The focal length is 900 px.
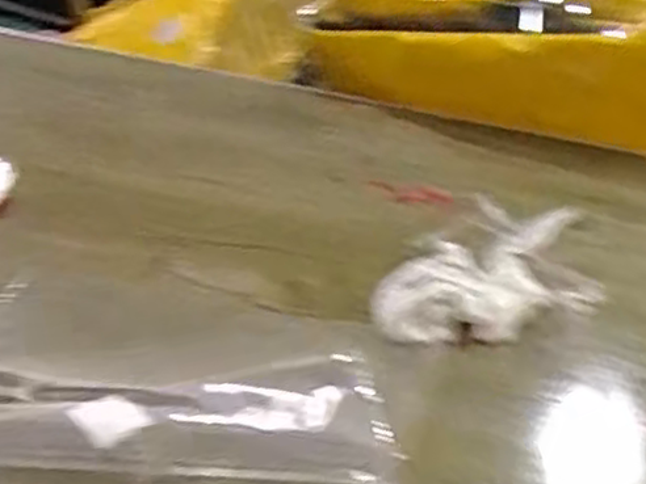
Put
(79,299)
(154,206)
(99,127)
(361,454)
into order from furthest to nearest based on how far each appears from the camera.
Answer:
1. (99,127)
2. (154,206)
3. (79,299)
4. (361,454)

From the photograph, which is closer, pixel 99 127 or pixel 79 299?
pixel 79 299

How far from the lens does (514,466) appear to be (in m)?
0.490

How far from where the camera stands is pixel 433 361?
545mm

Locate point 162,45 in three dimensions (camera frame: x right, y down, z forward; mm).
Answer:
(-207, -253, 1151)

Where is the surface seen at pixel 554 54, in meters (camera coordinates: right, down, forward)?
(0.178, -0.144, 0.680)

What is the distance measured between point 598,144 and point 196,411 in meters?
0.386

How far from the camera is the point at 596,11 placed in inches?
27.24

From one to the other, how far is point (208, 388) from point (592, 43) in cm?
38.1

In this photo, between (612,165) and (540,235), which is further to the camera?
(612,165)

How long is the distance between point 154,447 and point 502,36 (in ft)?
1.353

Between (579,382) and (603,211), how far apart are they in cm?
16.4

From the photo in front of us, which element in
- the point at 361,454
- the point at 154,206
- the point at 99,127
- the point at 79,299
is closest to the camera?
the point at 361,454

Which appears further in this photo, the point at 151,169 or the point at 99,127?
the point at 99,127

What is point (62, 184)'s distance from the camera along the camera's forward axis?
0.731 metres

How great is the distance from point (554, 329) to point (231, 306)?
0.210m

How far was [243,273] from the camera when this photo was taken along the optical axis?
62.9cm

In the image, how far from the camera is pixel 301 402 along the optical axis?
52.7 centimetres

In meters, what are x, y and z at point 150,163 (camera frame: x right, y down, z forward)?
(-0.140, -0.064, 0.729)

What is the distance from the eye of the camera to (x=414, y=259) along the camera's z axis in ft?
1.991

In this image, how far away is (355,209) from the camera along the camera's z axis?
0.671 meters

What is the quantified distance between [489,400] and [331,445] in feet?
0.313

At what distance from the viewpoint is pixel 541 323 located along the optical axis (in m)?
0.563
